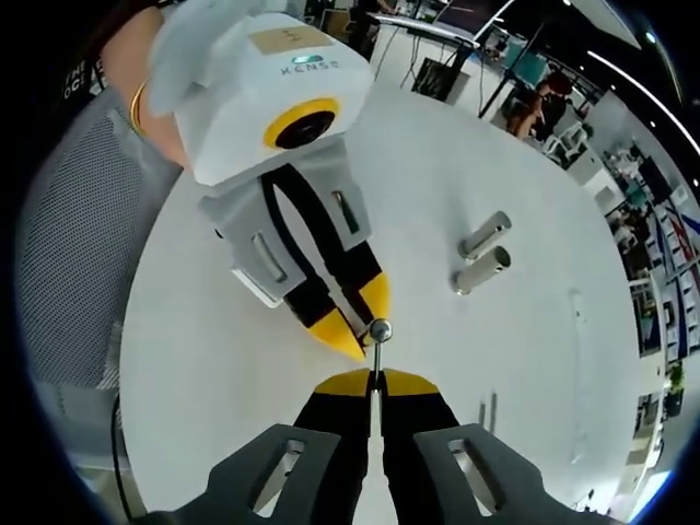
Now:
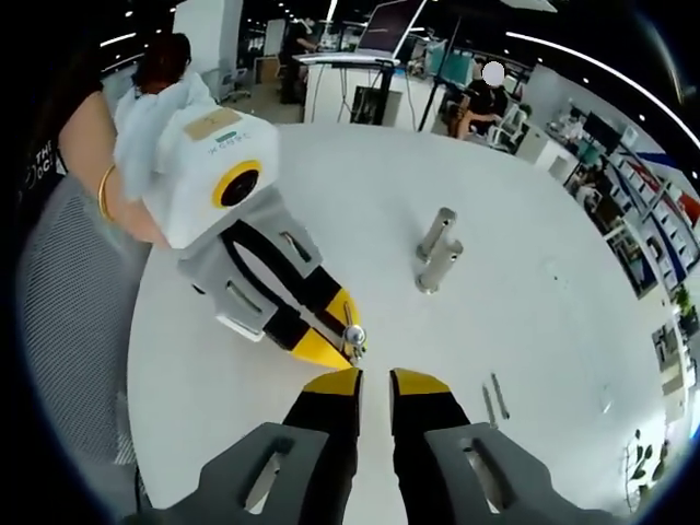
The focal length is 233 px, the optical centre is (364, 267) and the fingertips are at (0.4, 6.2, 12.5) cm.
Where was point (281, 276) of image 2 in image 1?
[320, 242]
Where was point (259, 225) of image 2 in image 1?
[311, 177]
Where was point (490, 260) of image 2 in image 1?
[525, 277]
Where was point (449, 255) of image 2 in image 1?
[495, 265]
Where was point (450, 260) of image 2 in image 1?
[494, 270]
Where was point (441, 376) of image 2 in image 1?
[432, 379]
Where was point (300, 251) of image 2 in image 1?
[348, 218]
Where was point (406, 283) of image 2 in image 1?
[440, 278]
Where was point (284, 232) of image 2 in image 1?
[337, 191]
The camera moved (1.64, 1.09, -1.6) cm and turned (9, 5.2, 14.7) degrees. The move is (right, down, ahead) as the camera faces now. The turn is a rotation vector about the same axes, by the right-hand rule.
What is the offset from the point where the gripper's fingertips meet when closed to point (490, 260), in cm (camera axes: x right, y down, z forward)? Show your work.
Same point in image 1: (525, 277)
Lens distortion: too large to triangulate
Estimated depth: about 27.8 cm
Right of the camera: about 16.8 cm
Down from the camera: about -0.9 cm
From the fingertips = (right, down, depth) - fingertips = (16.8, -0.9, 27.8) - (0.4, 6.2, 12.5) = (16.4, -7.1, 15.3) cm
Would closing now pinch that exact spot? no
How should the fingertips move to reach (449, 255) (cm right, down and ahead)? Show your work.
Same point in image 1: (495, 265)
Lens distortion: too large to triangulate
Estimated depth: about 18.7 cm
Right of the camera: about 7.2 cm
Down from the camera: about -1.0 cm
From the fingertips = (right, down, depth) - fingertips = (7.2, -1.0, 18.7) - (0.4, 6.2, 12.5) = (6.8, -7.2, 6.2) cm
Would closing now pinch that exact spot? no
